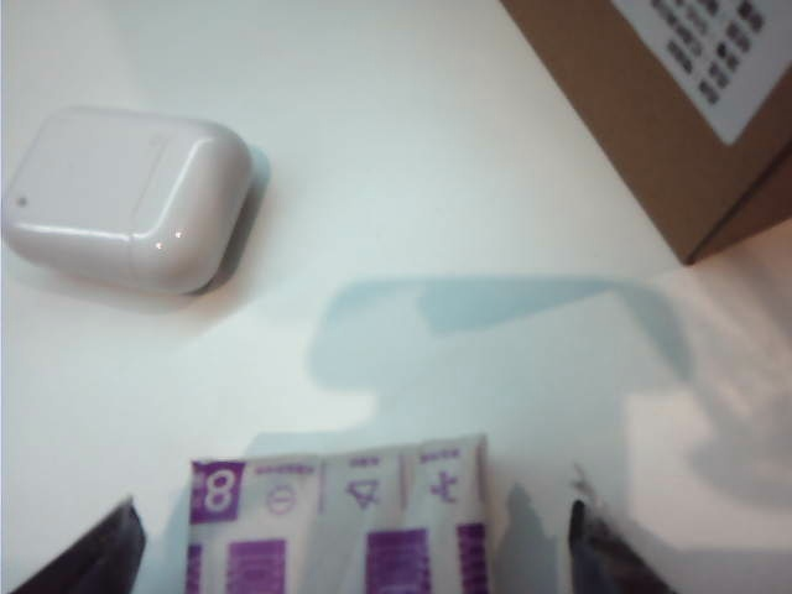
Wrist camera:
Looking down the gripper's axis, how far ahead of the tips is the small white case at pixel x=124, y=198?
[A] 0.10 m
[B] 0.05 m
[C] 0.02 m
[D] 0.03 m
Answer: [B] 0.05 m
If I want the fingers aimed exactly at the small white case, how do I shift them without going forward?
[A] 0.05 m left; 0.04 m down
[B] 0.05 m right; 0.04 m up
[C] 0.05 m left; 0.04 m up
[D] 0.05 m right; 0.04 m down
Answer: [C] 0.05 m left; 0.04 m up
